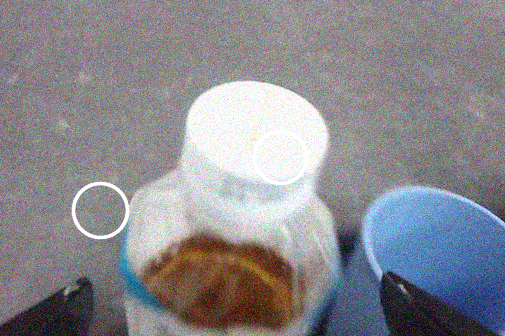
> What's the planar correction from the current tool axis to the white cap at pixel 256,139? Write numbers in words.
Zero centimetres to the right and four centimetres up
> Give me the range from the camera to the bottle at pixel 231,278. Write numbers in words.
Twelve centimetres
